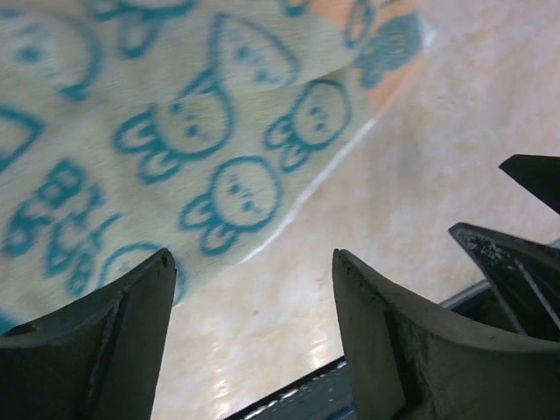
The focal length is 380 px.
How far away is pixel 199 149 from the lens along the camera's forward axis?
21.2 centimetres

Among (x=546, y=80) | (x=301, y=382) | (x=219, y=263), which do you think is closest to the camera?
(x=219, y=263)

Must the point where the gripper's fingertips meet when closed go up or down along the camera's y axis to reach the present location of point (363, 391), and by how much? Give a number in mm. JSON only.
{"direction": "down", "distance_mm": 33}

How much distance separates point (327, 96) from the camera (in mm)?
254

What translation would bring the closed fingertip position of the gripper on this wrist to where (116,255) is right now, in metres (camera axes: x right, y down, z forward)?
(-0.079, 0.006, 0.053)

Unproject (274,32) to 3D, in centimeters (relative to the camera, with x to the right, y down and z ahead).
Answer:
(-0.4, -10.3, 21.8)

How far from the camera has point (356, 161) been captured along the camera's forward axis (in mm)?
289

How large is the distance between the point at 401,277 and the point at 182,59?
281 millimetres

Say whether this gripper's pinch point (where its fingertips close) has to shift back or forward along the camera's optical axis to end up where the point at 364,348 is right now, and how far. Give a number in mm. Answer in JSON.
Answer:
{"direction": "back", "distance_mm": 41}

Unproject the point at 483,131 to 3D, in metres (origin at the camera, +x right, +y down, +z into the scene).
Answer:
(0.194, -0.075, 0.375)

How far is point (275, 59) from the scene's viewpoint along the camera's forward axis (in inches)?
8.81

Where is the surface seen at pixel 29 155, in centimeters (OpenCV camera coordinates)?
(-11.5, -2.5, 16.5)

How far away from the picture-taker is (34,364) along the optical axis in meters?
0.05

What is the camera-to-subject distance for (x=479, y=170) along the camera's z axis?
15.45 inches

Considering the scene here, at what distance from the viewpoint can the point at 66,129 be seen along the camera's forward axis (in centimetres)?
17.1

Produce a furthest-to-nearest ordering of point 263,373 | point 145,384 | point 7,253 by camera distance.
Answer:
point 263,373
point 7,253
point 145,384

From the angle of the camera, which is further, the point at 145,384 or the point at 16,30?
the point at 16,30

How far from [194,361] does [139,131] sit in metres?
0.16

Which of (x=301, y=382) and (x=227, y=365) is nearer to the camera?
(x=227, y=365)

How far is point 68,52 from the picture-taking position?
0.532ft

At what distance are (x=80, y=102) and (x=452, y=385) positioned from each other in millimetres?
181

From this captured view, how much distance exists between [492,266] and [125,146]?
21.1 centimetres

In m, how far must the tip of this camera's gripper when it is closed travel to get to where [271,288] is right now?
0.13

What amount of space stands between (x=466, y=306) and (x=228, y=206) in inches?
13.67

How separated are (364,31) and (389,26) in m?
0.03

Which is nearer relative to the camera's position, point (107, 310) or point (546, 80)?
point (107, 310)

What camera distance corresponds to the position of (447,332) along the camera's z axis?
7.3 centimetres
